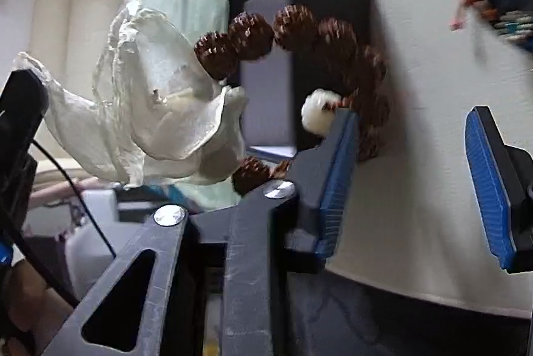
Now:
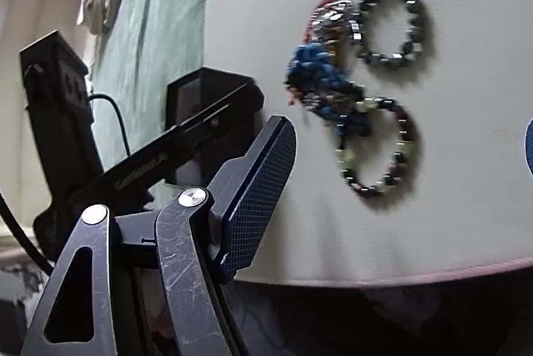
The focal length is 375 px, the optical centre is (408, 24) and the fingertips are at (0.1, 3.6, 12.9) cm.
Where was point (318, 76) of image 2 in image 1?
out of view
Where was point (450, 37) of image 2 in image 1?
out of view
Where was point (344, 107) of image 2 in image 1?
out of view
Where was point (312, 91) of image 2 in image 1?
[514, 8]
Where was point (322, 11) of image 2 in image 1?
out of view
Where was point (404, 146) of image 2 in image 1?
out of view
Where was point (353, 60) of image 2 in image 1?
out of view
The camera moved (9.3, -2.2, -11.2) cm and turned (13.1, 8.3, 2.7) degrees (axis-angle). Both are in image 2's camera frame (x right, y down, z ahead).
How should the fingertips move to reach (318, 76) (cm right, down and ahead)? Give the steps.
Match in image 1: out of view, so can't triangulate
Depth ≈ 25.8 cm
Right of the camera ≈ -6.3 cm
Down from the camera ≈ 3.7 cm
Offset = (right, down, depth) - fingertips = (-6.3, 3.7, 25.8) - (0.1, 3.6, 12.9) = (-6.4, 0.1, 12.9) cm
Would closing now pinch that exact spot? no
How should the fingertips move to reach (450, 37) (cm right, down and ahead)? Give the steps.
Match in image 1: out of view, so can't triangulate
Depth ≈ 22.1 cm
Right of the camera = (x - centre x) * depth / focal length = (450 - 408) * 22.1 / 375 = 2.5 cm
Down from the camera = (y - centre y) * depth / focal length = (37 - 24) * 22.1 / 375 = 0.8 cm
Offset = (right, down, depth) - fingertips = (2.5, 0.8, 22.1) - (0.1, 3.6, 12.9) = (2.4, -2.8, 9.2) cm
Would closing now pinch that exact spot? no
